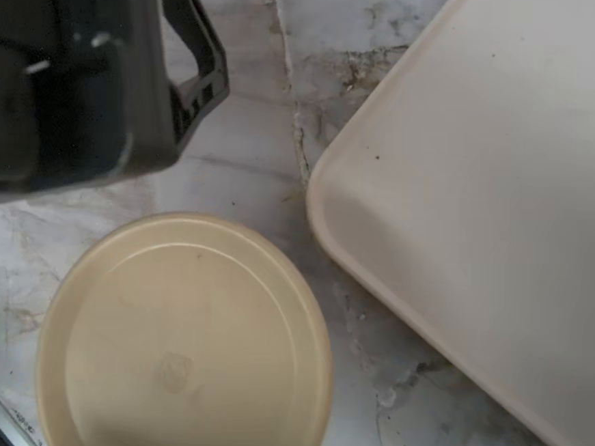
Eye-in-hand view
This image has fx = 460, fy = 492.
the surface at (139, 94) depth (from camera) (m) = 0.075
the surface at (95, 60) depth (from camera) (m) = 0.074
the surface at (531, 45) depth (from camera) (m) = 0.257
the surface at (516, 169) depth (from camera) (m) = 0.243
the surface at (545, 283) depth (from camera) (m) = 0.233
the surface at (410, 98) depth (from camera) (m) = 0.249
